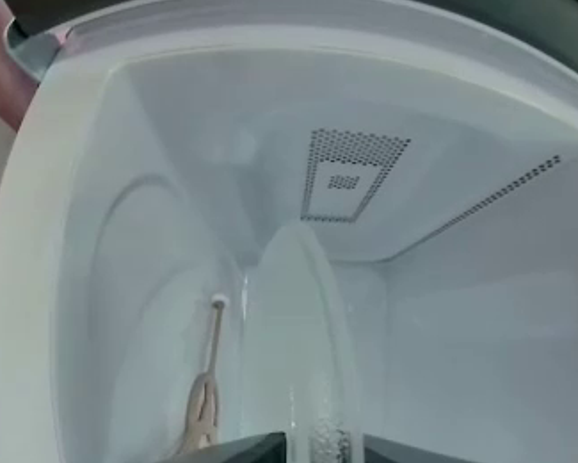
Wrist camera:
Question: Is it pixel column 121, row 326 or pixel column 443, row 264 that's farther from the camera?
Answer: pixel column 443, row 264

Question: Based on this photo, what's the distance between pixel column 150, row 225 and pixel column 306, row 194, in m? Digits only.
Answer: 0.136

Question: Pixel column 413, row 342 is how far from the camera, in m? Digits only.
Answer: 0.228

